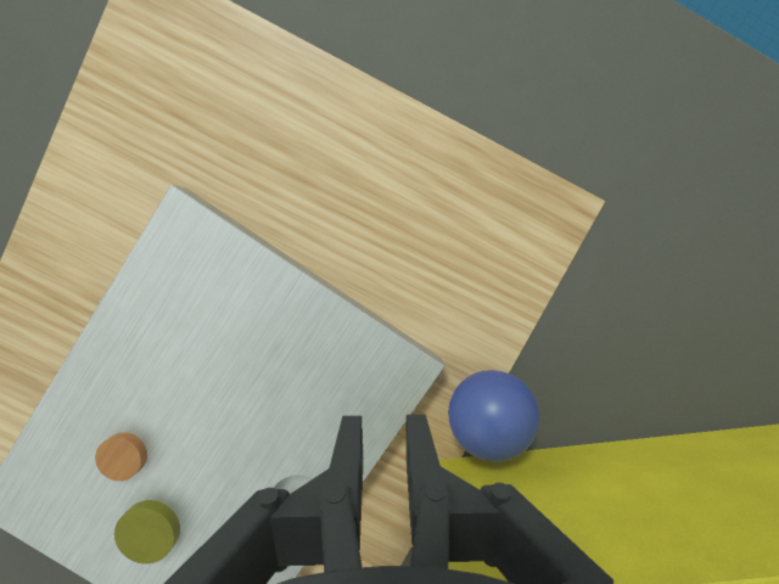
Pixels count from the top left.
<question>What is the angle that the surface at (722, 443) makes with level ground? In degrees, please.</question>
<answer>90°</answer>
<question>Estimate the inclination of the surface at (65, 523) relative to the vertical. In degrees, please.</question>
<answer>90°</answer>
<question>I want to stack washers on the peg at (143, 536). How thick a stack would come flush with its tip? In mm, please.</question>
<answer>7 millimeters</answer>
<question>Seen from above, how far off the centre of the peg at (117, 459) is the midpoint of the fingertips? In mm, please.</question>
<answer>144 millimeters</answer>
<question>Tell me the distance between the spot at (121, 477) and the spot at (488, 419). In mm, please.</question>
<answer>184 millimeters</answer>
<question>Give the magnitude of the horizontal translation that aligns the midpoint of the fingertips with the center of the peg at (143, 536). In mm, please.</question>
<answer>154 millimeters</answer>
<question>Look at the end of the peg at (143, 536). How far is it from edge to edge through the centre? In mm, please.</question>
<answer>30 millimeters</answer>
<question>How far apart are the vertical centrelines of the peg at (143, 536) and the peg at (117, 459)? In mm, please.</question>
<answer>42 millimeters</answer>
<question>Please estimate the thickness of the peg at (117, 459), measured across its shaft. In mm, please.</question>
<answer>23 millimeters</answer>
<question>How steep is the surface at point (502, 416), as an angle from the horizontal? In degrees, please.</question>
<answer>20°</answer>
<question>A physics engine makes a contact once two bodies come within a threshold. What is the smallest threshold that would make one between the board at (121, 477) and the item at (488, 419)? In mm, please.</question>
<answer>11 millimeters</answer>
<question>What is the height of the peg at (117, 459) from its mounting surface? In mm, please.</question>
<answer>6 millimeters</answer>
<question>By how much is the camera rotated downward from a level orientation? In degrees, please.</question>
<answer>83°</answer>
